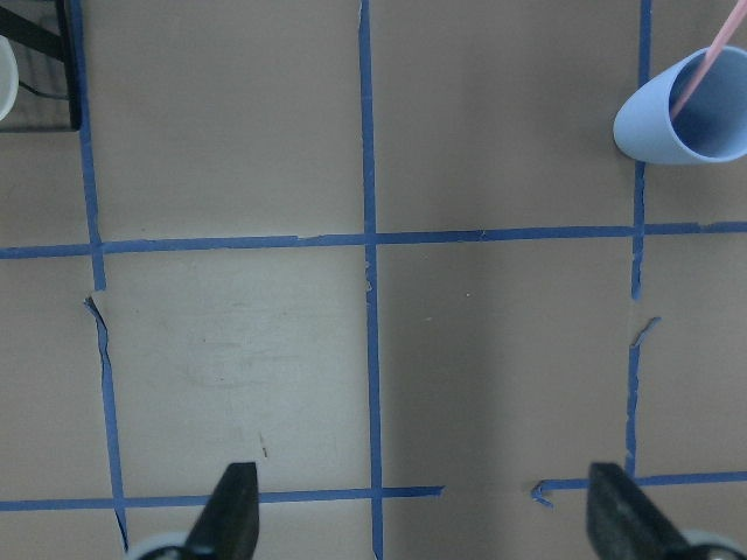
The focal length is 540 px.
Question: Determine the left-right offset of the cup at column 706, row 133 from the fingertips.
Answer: Right: 9.9 inches.

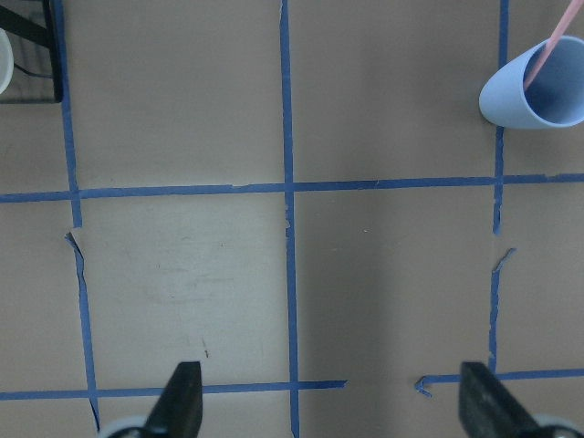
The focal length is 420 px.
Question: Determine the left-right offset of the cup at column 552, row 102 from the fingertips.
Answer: Right: 9.9 inches.

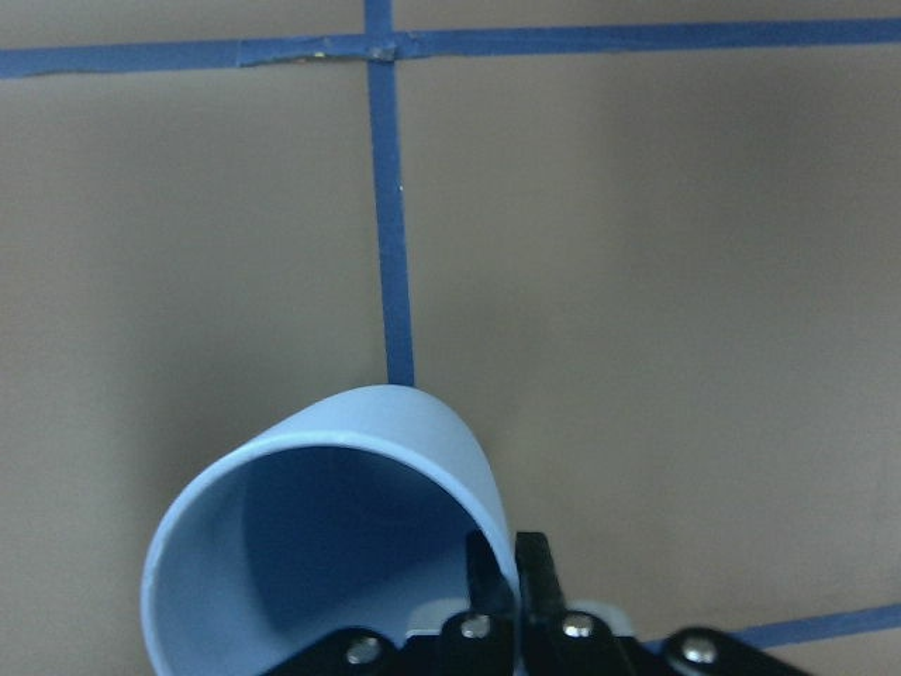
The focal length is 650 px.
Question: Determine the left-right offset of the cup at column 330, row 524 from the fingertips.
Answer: Left: 2.2 inches.

